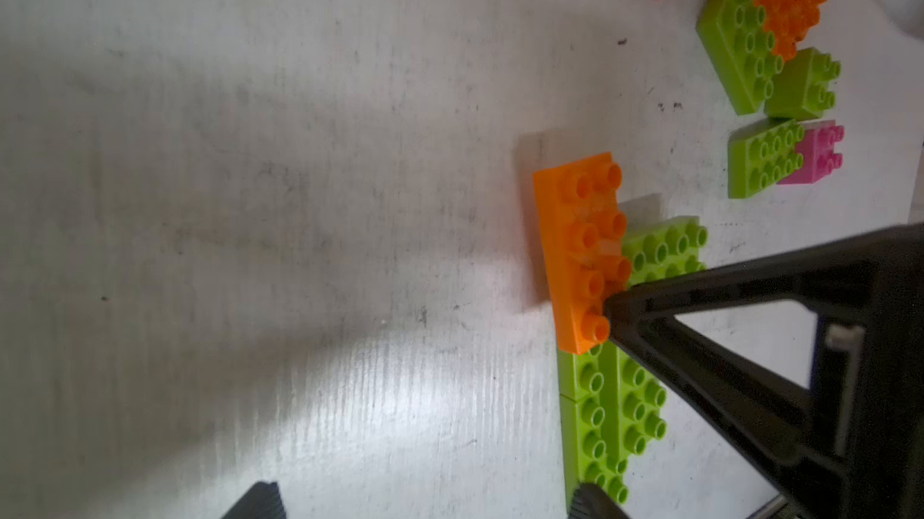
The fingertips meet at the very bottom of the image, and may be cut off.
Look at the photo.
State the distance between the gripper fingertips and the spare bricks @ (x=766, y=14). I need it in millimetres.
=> 275
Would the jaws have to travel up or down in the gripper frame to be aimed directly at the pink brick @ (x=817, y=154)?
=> up
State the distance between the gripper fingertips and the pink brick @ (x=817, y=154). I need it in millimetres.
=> 309
